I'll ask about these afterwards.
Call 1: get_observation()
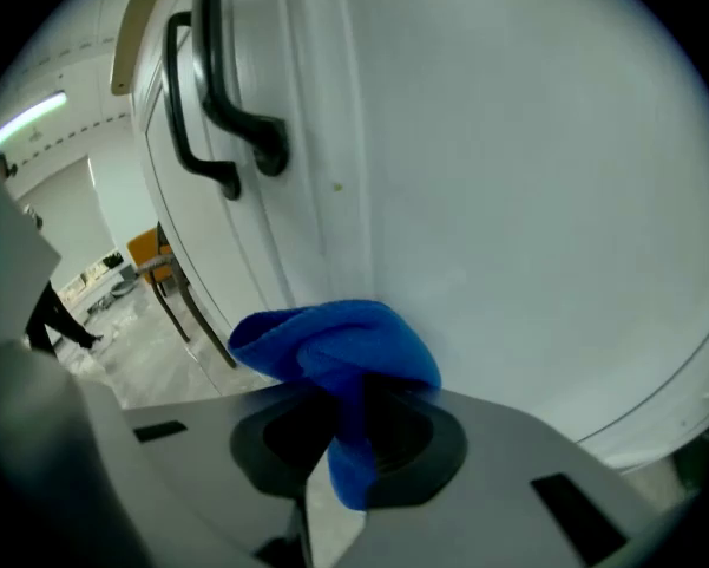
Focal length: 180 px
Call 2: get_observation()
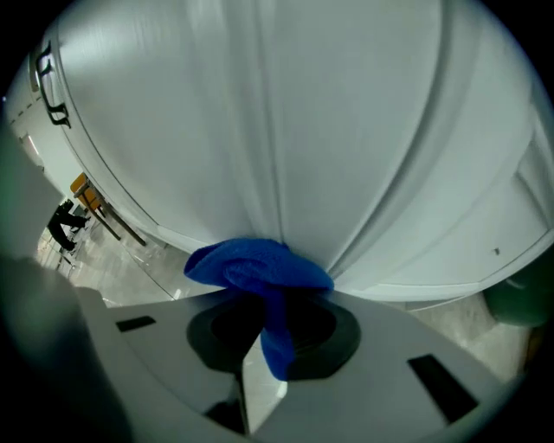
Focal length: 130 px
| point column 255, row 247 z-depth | 0.093 m. |
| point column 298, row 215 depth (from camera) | 0.059 m. |
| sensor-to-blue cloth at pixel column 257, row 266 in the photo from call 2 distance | 0.090 m. |
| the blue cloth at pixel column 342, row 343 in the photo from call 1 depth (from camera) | 0.088 m. |
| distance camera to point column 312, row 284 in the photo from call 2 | 0.090 m. |
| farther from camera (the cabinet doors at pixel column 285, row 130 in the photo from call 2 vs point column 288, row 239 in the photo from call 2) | Point column 288, row 239 in the photo from call 2. |
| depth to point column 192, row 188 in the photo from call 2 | 0.067 m. |
